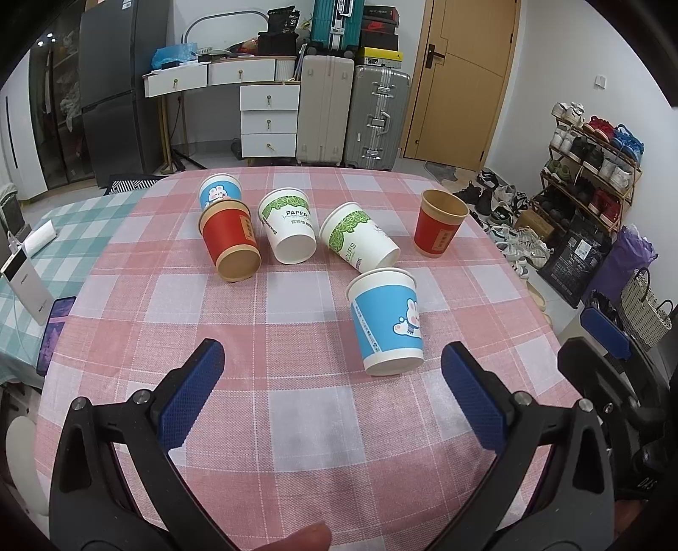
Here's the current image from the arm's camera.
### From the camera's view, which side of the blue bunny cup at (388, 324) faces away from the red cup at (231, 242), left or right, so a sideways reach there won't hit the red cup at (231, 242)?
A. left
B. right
B. right

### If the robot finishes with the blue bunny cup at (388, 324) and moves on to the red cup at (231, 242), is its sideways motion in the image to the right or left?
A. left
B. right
A. left

